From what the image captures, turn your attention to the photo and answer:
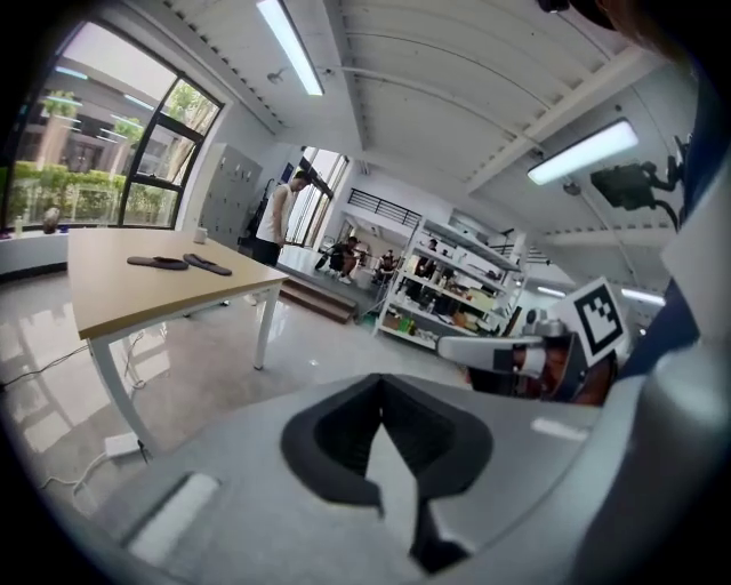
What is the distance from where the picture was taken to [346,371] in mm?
1459

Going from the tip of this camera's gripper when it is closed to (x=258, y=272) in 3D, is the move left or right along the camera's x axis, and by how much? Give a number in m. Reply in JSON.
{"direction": "left", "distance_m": 0.619}

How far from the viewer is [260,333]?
1.004 metres

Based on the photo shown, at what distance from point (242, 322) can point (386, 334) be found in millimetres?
1951

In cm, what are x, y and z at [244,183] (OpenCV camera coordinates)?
(-199.2, -169.2, 212.7)

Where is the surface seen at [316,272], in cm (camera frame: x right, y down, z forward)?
(-110.1, -34.7, 348.3)

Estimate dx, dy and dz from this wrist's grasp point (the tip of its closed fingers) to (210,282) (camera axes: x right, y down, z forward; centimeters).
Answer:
(-61.2, -7.7, 40.5)

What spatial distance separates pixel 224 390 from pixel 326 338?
3.784 feet

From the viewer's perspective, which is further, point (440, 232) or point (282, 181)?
point (282, 181)

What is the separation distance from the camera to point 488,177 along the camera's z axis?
5.651 ft

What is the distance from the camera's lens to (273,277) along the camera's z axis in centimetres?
87.9

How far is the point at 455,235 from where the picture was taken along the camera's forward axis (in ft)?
7.229

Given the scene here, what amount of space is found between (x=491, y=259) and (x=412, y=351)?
1.892 metres

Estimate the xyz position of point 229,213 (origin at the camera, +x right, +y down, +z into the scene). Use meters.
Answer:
(-2.195, -1.188, 2.107)

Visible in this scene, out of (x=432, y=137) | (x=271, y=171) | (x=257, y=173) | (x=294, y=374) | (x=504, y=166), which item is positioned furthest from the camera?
(x=271, y=171)

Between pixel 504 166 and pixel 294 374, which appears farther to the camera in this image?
pixel 504 166

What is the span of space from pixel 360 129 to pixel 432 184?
1395 millimetres

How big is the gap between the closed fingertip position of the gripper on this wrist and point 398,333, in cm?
239.4

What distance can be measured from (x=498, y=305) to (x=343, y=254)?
302.1 cm

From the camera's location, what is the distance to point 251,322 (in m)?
1.502

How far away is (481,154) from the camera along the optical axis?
1.612 metres

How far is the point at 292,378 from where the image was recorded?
1128 millimetres

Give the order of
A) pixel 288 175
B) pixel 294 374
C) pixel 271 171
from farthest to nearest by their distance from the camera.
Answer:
pixel 288 175, pixel 271 171, pixel 294 374

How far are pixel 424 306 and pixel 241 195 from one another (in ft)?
11.069

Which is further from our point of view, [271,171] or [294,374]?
[271,171]

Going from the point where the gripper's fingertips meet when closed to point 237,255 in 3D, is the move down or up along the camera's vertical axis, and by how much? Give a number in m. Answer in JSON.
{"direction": "up", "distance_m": 0.274}

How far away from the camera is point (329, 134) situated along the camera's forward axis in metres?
2.225
